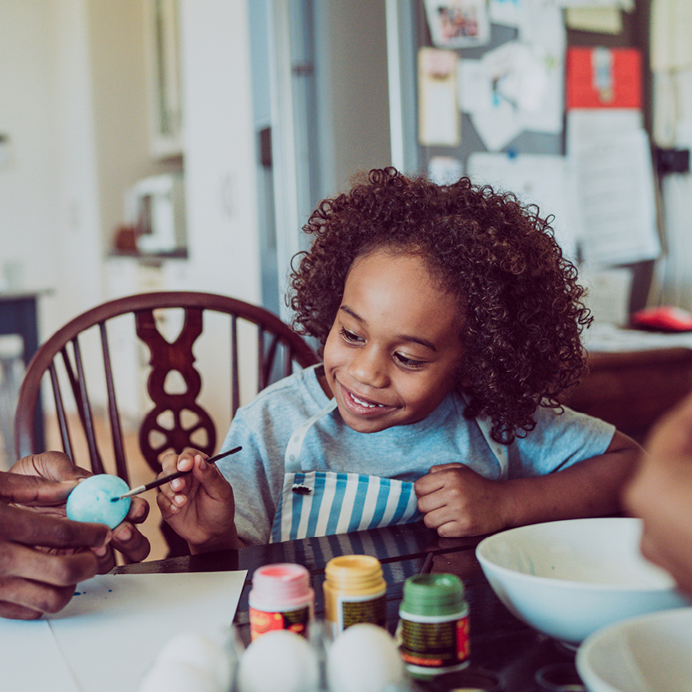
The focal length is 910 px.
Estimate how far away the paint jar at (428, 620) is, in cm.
65.7
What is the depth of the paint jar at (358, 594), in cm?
70.0
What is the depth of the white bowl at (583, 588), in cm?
83.8
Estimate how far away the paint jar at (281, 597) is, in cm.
67.2
